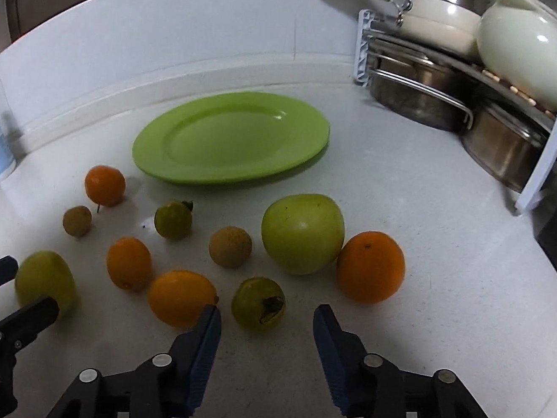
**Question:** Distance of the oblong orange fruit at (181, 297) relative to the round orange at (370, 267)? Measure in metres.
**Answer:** 0.100 metres

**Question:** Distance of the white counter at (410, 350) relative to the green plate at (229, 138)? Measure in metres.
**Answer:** 0.264 metres

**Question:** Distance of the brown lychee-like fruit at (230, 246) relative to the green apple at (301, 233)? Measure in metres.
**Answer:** 0.045 metres

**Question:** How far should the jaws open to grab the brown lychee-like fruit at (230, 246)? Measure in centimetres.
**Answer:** 2.7 centimetres

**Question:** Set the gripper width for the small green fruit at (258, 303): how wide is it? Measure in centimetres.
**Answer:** 2.7 centimetres

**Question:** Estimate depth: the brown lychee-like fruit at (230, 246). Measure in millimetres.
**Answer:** 155 millimetres

